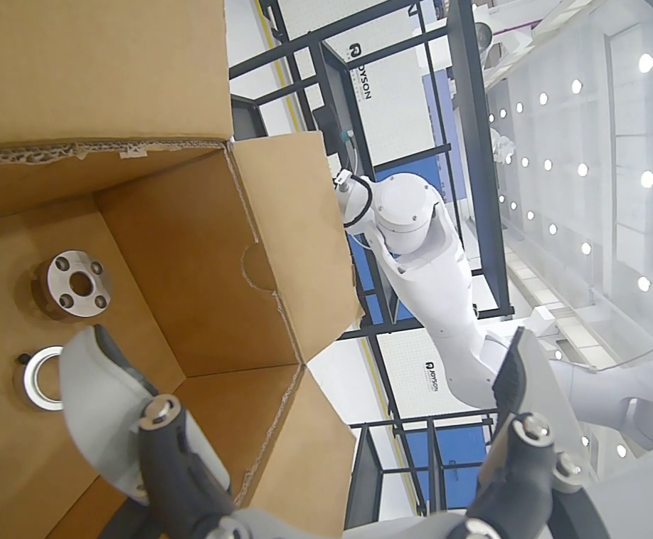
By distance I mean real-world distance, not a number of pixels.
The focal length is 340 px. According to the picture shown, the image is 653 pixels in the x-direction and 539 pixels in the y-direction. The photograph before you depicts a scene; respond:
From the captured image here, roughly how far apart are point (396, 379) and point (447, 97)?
2722mm

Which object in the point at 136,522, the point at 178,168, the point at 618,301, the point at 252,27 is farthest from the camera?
the point at 618,301

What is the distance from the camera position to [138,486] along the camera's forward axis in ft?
0.261

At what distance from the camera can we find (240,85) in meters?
2.268

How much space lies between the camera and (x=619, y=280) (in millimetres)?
4551

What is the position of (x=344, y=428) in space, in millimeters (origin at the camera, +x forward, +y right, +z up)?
(380, 21, -186)

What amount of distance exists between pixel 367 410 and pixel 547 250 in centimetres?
465.4

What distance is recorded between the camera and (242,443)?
0.270 metres

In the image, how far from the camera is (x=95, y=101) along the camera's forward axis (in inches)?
6.60

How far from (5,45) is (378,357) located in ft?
12.051

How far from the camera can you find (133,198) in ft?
1.112

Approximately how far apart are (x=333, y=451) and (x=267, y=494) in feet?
0.390

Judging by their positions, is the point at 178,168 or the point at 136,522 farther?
the point at 178,168

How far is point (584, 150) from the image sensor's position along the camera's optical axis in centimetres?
480.1

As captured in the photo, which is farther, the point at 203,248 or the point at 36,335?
the point at 203,248

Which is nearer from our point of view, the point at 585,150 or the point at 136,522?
the point at 136,522

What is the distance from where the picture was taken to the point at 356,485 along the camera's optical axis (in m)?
1.374

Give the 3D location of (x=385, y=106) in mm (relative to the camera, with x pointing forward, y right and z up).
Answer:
(2910, 486, 1318)

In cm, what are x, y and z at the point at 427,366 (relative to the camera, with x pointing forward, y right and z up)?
(349.4, 107.7, -102.8)

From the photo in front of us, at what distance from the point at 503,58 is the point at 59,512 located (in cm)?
634.4

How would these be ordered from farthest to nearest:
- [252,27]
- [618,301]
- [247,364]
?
1. [618,301]
2. [252,27]
3. [247,364]

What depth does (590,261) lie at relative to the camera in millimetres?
5007

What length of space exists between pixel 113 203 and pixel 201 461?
338mm
